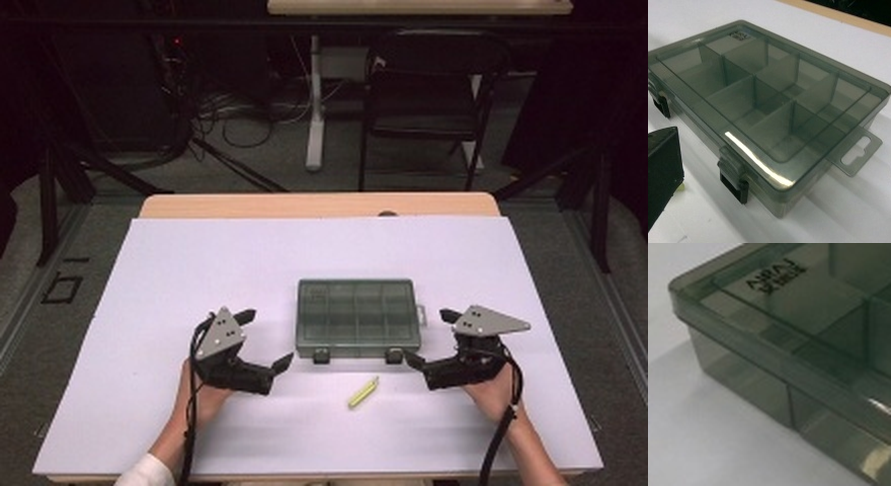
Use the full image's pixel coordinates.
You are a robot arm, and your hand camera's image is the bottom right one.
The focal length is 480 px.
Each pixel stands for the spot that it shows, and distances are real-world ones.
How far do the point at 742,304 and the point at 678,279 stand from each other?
0.033 m

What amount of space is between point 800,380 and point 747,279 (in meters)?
0.060

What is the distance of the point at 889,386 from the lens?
0.482 ft

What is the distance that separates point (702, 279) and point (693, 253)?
4.95 inches

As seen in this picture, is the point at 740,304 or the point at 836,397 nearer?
the point at 836,397

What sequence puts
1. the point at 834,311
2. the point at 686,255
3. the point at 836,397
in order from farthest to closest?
the point at 686,255
the point at 834,311
the point at 836,397

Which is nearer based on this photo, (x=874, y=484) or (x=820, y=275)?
(x=874, y=484)

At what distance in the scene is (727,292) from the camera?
199mm

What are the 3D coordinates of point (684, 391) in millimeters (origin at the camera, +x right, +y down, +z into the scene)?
(-37, 12, 225)

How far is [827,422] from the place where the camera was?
17.1 cm

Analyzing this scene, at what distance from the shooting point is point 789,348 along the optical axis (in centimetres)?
16.7

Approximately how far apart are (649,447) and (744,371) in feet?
0.162

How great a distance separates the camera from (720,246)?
32.9cm

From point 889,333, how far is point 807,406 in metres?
0.047

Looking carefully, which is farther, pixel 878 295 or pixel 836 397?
pixel 878 295

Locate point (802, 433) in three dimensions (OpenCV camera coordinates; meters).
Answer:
(0.014, 0.027, 0.190)

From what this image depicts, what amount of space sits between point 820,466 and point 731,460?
0.115 ft

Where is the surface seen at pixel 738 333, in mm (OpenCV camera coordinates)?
(-11, -11, 182)

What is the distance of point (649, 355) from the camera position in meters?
0.248

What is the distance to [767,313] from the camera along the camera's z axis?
7.28 inches

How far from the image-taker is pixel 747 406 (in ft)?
0.695

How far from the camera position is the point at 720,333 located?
19.2 centimetres

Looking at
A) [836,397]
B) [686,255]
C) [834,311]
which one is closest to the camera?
[836,397]
